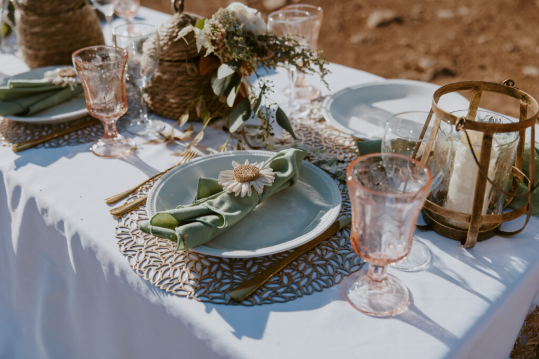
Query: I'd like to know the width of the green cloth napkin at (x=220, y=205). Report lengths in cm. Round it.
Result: I'd say 7 cm.
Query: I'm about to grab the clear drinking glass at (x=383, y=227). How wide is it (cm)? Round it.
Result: My estimate is 7 cm.
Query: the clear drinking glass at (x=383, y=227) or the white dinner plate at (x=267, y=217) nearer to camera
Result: I'd say the clear drinking glass.
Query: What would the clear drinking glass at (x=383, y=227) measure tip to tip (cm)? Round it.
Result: It's 19 cm long.
